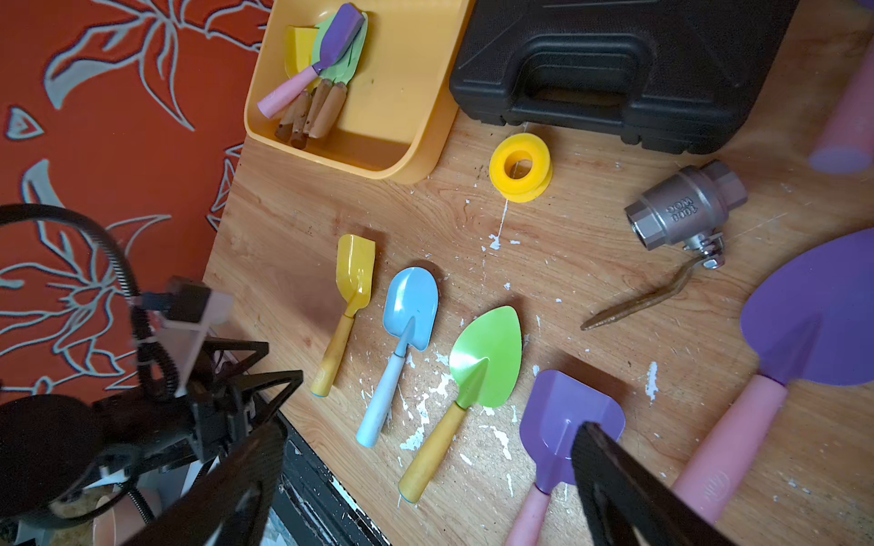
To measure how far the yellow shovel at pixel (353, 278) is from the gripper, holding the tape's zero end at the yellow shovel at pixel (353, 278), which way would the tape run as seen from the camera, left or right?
right
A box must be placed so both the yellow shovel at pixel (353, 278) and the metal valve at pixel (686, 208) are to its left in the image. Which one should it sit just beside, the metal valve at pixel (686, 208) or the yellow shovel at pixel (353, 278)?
the metal valve
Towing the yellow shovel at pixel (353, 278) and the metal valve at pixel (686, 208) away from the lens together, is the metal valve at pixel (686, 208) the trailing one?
yes
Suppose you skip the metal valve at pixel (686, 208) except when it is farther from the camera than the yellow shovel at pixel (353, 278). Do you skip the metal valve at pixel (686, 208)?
yes
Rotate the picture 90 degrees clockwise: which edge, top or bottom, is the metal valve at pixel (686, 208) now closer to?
bottom
